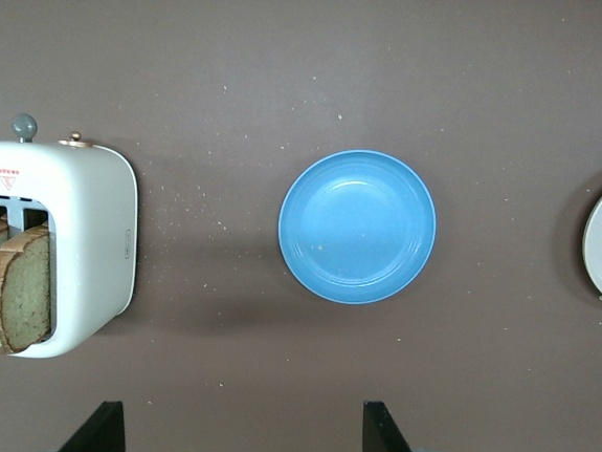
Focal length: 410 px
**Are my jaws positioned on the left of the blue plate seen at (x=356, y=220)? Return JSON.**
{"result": true}

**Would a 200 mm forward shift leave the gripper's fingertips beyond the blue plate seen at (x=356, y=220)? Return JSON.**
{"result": false}

